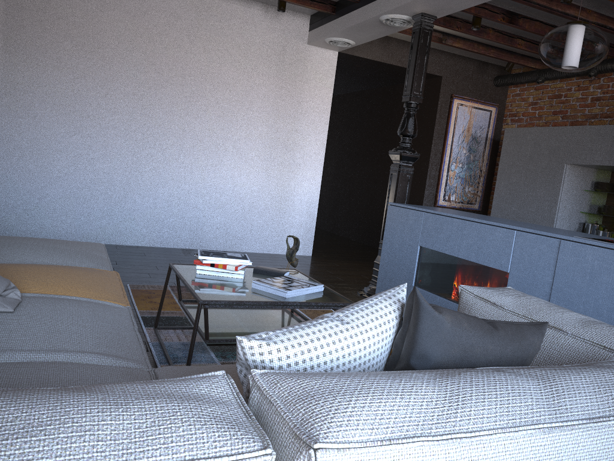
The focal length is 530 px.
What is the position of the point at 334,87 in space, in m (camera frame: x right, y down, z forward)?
(0.46, -2.40, 8.77)

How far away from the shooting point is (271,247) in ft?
20.4

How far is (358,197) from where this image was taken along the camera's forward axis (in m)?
8.56

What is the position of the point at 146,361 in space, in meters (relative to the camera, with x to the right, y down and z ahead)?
(-0.49, 0.39, 1.64)

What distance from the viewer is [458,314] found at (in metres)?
1.18

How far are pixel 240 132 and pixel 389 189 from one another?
2053 mm

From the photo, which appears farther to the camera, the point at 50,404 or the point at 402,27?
the point at 402,27

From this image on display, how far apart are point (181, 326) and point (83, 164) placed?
9.73ft

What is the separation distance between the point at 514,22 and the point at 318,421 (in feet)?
17.1

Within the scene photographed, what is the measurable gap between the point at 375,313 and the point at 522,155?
549 centimetres

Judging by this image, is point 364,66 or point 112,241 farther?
point 364,66

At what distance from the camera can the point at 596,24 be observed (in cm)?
476

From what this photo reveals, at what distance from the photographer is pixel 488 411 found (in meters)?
0.88

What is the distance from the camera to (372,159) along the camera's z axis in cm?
824

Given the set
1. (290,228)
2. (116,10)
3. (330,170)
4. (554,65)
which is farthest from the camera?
(330,170)

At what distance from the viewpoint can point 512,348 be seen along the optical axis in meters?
1.23

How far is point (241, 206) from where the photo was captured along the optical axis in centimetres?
600

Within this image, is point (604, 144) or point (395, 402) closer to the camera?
point (395, 402)

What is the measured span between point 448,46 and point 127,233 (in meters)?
4.38

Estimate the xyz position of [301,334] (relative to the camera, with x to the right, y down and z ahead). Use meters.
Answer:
(-0.01, 0.19, 1.02)

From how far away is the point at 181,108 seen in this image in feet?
18.3

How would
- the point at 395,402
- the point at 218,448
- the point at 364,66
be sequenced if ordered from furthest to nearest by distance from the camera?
the point at 364,66 → the point at 395,402 → the point at 218,448

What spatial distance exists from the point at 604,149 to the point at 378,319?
4.89 meters
